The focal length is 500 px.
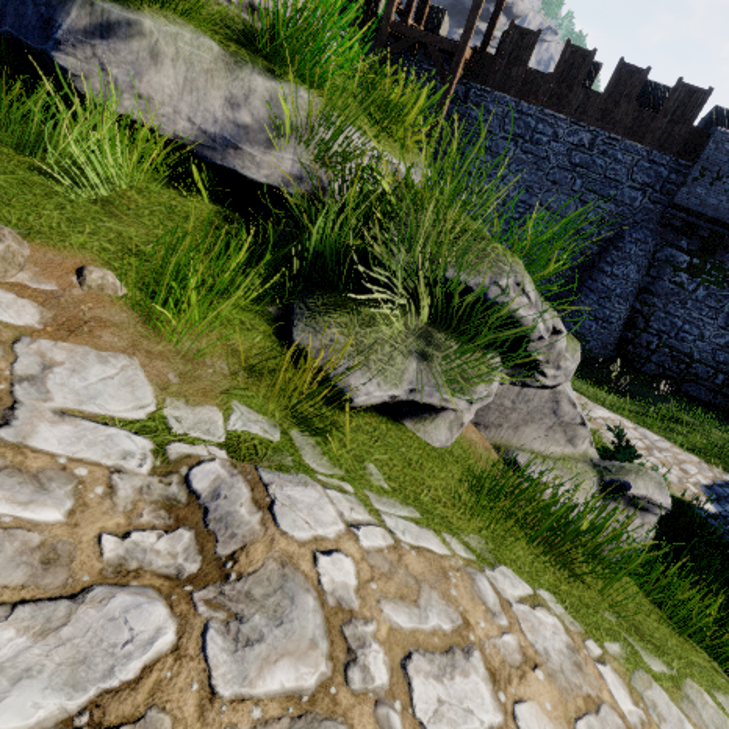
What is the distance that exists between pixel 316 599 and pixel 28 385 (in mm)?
1305

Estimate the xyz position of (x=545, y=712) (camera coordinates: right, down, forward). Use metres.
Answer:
(0.66, 1.27, 1.86)

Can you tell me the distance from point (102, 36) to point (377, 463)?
10.4 ft

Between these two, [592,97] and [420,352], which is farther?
[592,97]

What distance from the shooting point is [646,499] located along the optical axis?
4.79 metres

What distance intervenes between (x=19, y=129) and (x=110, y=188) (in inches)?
29.7

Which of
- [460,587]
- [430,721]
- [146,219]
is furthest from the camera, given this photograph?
[146,219]

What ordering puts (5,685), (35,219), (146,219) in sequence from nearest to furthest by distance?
1. (5,685)
2. (35,219)
3. (146,219)

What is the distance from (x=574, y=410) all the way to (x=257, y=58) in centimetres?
413

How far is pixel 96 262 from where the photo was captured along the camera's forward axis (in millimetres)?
2618

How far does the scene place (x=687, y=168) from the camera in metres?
17.3

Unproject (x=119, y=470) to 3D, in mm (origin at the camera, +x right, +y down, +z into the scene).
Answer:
(-875, 376, 1818)

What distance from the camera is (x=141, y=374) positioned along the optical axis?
89.2 inches

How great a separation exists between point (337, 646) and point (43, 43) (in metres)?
3.82

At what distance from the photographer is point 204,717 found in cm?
120

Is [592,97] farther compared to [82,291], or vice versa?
[592,97]

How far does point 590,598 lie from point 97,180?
3.85 metres

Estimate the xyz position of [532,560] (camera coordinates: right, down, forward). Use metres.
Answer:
(0.99, 1.15, 2.97)

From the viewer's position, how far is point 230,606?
150cm

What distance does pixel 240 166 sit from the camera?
3.58 meters

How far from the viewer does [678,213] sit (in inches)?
693

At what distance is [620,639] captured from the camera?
106 inches

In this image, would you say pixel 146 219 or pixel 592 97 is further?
pixel 592 97
